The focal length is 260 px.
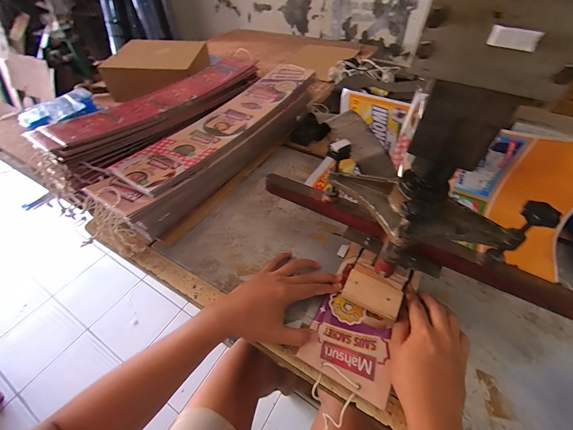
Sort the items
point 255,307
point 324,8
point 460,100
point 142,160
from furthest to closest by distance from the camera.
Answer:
point 324,8 > point 142,160 > point 255,307 > point 460,100

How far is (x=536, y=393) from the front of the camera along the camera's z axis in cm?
33.6

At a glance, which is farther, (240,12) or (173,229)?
(240,12)

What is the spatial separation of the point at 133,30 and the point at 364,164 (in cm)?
212.1

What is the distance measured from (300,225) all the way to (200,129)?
0.32 meters

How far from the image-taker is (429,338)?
12.79 inches

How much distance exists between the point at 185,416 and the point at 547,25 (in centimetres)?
74.7

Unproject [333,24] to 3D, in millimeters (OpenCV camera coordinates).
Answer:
(278, -1134, 1577)

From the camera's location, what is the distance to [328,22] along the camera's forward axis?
5.174 feet

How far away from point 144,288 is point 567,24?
1.63m

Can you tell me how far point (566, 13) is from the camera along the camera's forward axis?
0.563ft

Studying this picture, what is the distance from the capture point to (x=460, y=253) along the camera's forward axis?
1.213 ft

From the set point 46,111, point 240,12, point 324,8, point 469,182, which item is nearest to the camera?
point 469,182

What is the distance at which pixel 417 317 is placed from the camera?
0.35 m

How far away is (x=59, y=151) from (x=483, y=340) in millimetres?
749

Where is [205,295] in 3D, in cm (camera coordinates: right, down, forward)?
(-13.1, 13.0, 42.6)

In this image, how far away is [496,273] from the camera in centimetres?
36.3

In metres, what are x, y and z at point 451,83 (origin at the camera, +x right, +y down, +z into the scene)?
(0.146, -0.116, 0.234)

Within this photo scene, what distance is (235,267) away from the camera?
45.7cm

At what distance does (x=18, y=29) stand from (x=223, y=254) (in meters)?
2.60

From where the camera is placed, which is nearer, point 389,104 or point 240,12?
point 389,104

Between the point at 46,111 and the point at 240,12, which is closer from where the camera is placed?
the point at 46,111

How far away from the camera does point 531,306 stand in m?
0.41
